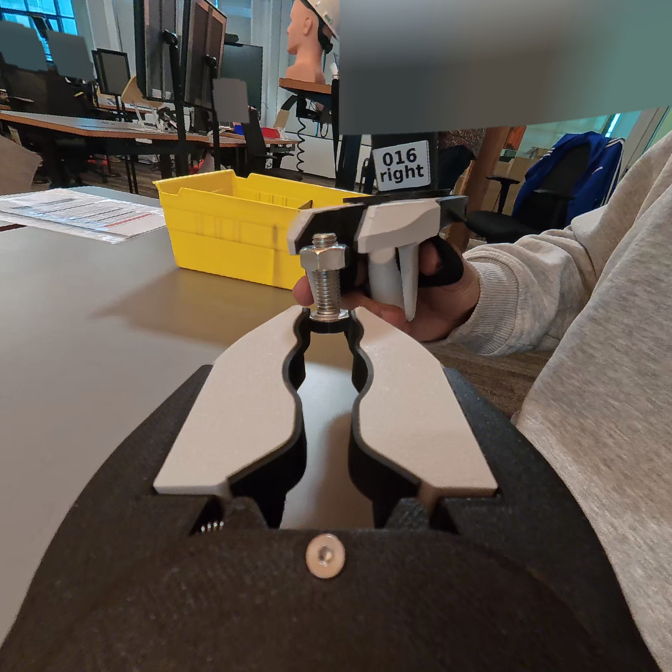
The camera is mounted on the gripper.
Query: Say whether the steel bolt @ (324,295) is located less than 6 cm from the camera that shot this.
Result: no
Query: how far is it the grey table @ (68,344) to the printed sheet @ (63,213)
Use a full sentence.
Result: The actual distance between the grey table @ (68,344) and the printed sheet @ (63,213) is close to 42.1 cm.
Query: Is the hex nut @ (322,257) more remote from the camera than the yellow bin @ (236,230)?
Result: no
Query: whether the printed sheet @ (63,213) is farther from the viewer than the grey table @ (68,344)
Result: yes
